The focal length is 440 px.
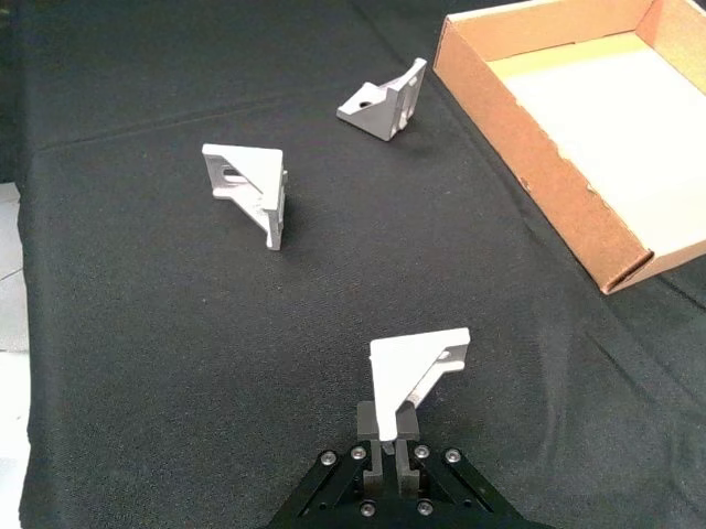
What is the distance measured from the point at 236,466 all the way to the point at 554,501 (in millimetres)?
135

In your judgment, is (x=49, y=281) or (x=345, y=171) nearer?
(x=49, y=281)

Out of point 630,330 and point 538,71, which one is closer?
point 630,330

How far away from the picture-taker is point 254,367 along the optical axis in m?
0.199

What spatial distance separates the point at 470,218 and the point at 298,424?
0.148 metres

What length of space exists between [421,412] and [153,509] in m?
0.116

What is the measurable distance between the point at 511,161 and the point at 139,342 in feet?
0.765

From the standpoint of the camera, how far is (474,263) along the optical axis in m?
0.238

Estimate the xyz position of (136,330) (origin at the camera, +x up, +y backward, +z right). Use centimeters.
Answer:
(-3.1, -20.3, -10.1)

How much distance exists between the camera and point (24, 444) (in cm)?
17.8

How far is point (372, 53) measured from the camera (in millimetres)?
321

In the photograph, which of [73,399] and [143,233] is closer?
[73,399]

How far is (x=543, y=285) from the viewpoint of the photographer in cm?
23.5

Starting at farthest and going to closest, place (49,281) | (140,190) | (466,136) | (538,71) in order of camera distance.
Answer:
(538,71), (466,136), (140,190), (49,281)

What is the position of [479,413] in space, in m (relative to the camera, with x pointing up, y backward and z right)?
(-0.068, -0.198, 0.058)

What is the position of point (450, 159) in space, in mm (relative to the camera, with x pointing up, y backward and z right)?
(67, -275, 62)

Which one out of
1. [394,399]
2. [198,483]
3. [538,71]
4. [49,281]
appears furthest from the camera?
[538,71]

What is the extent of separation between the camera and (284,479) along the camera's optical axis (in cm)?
17.7

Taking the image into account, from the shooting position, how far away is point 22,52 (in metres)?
0.291

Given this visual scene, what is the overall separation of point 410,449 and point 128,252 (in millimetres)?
172

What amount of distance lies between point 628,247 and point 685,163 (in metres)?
0.138

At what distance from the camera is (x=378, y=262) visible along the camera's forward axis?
232 mm

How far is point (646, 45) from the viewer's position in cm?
36.0
